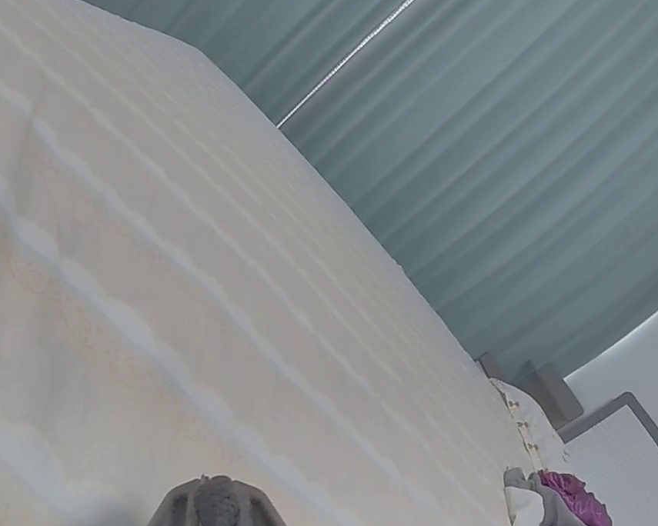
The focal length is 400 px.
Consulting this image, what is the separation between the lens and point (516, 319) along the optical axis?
5.909 feet

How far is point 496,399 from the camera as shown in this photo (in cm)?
126.7

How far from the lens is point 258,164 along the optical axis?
59.9 centimetres

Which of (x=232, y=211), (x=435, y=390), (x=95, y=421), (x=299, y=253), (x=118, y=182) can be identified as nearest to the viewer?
(x=95, y=421)

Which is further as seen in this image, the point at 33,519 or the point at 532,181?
the point at 532,181

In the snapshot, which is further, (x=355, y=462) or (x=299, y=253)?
(x=299, y=253)

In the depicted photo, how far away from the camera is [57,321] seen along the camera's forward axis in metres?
0.128

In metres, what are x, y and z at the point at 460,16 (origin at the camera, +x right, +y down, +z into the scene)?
(0.520, -0.889, 1.357)

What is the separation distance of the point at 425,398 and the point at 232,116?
57.4 centimetres

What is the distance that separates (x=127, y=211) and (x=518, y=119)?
160.9 cm

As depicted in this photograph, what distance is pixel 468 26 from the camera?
53.88 inches

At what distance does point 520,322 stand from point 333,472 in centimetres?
181.7

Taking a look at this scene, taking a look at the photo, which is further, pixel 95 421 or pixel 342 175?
pixel 342 175

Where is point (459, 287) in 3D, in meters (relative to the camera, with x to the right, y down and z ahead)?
(0.556, 0.101, 1.720)

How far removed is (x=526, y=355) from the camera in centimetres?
188.6

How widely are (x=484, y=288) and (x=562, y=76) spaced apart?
899mm

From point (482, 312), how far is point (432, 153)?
72.8 cm

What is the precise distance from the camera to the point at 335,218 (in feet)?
2.728

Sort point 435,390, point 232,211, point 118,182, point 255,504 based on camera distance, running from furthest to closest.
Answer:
point 435,390, point 232,211, point 118,182, point 255,504

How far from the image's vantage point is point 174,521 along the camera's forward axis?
6.6 centimetres

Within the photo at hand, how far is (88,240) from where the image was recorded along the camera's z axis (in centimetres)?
17.1

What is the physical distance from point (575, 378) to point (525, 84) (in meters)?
1.362

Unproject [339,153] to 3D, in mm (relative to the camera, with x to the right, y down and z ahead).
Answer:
(46, -412, 1509)
